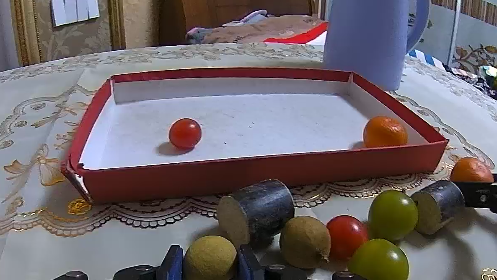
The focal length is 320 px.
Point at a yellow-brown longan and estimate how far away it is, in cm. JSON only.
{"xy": [210, 266], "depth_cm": 14.1}
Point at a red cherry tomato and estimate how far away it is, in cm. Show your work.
Location: (185, 133)
Endpoints: (173, 146), (196, 121)
Size in pixels = √((196 − 173)² + (146 − 121)²) = 34 px
True size ≈ 2.9 cm
Distance = focal length × true size / size in pixels = 320 × 2.9 / 34 = 27.3 cm
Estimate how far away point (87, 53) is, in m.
0.93
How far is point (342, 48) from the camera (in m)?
0.45
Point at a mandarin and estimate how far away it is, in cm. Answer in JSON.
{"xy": [384, 132], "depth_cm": 24.8}
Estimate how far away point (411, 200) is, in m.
0.17
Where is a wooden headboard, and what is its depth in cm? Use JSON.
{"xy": [233, 4], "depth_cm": 139.0}
